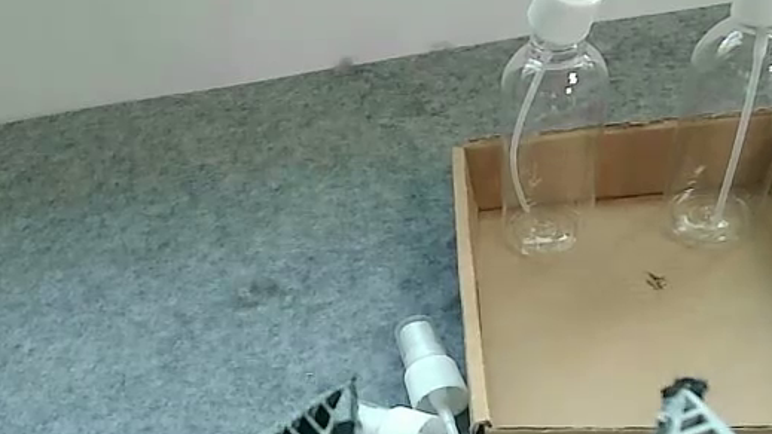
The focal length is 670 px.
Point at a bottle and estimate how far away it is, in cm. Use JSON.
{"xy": [555, 82], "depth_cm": 25.2}
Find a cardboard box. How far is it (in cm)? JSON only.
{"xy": [574, 339], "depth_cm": 28.0}
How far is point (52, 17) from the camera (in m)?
0.429
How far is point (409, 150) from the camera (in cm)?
38.5
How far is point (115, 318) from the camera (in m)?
0.333
